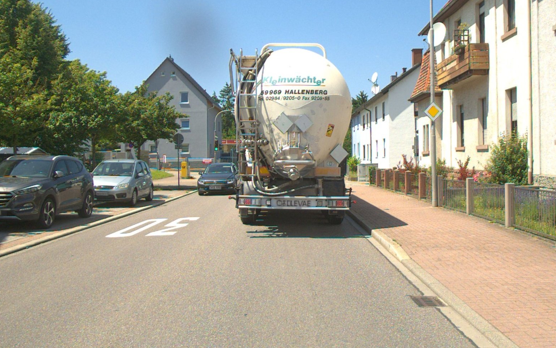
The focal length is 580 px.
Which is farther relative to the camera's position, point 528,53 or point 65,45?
point 65,45

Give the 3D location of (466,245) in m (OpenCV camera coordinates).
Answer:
(3.13, 1.13, 9.56)

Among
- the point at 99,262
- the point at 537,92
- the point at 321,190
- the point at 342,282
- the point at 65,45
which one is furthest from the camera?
the point at 65,45

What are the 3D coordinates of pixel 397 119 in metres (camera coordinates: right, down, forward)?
(8.71, -3.79, 42.03)

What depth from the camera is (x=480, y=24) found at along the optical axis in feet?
71.6

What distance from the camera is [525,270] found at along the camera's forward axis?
773 centimetres

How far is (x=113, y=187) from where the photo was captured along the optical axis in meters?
20.0

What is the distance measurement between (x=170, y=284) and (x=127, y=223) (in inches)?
348

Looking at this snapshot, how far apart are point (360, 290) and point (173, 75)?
63360 mm

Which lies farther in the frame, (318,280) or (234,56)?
(234,56)

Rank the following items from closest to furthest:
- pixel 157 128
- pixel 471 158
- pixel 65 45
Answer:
pixel 471 158, pixel 157 128, pixel 65 45

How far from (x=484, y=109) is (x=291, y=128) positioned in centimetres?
1300

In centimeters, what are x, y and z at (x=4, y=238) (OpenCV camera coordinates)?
(-568, 126, 1232)

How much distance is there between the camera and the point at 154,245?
1107 centimetres

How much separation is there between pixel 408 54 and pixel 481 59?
3250cm

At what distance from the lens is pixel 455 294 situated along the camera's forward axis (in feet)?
21.9

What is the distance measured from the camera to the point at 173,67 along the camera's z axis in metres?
67.6

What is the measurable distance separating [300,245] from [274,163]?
1927mm

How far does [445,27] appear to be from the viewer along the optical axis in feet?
81.6

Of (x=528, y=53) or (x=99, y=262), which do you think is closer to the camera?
(x=99, y=262)

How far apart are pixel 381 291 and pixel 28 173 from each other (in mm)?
11606

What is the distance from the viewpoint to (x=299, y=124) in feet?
37.5

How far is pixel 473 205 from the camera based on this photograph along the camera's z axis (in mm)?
14018
